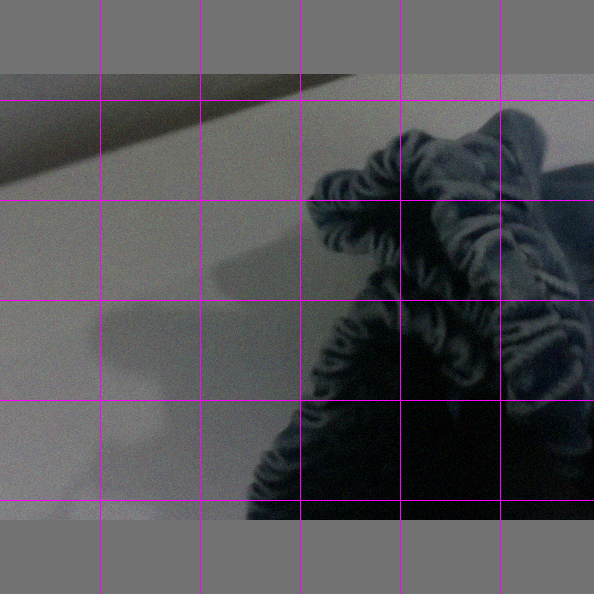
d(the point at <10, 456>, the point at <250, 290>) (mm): 176
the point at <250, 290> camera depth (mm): 383
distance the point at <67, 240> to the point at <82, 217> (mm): 19
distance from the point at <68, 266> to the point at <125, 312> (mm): 50
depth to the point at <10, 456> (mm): 343
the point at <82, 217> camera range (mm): 390
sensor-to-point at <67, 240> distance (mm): 386
